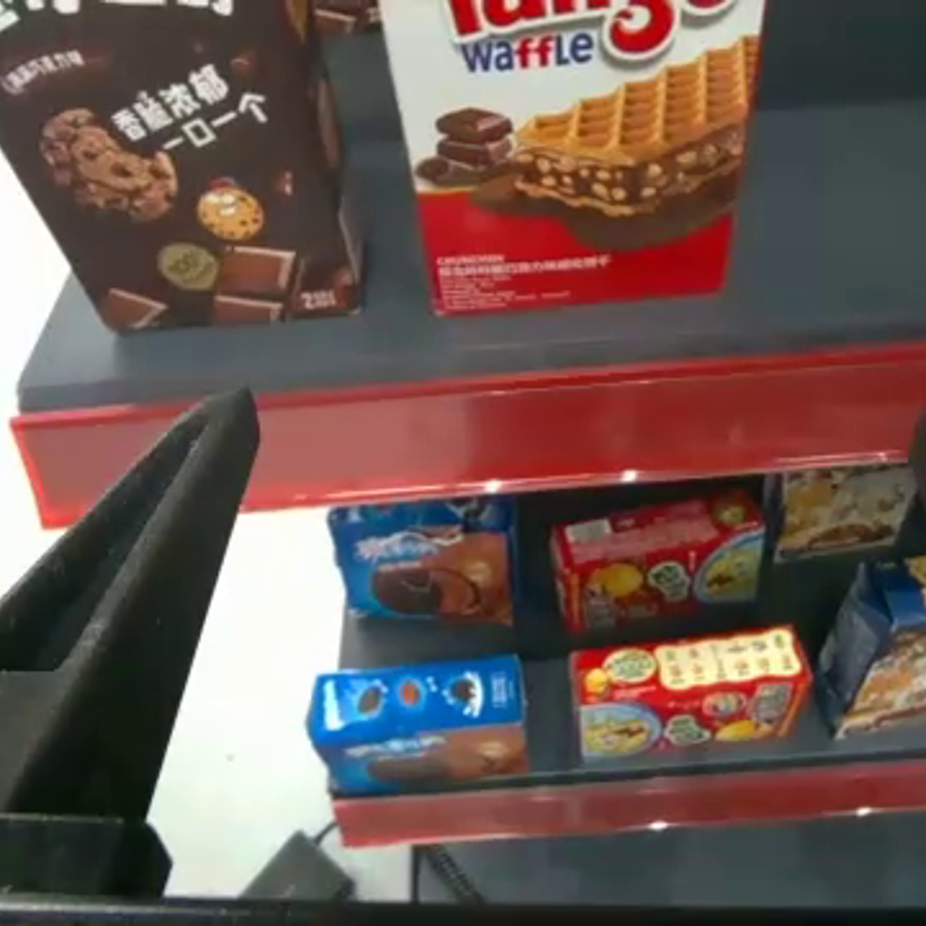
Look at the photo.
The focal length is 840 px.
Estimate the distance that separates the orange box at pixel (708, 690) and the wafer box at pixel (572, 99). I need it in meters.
0.397
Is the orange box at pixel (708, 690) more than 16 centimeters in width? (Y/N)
N.
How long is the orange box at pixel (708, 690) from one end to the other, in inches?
5.8
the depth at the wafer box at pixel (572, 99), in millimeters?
223
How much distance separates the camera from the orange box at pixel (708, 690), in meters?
0.525
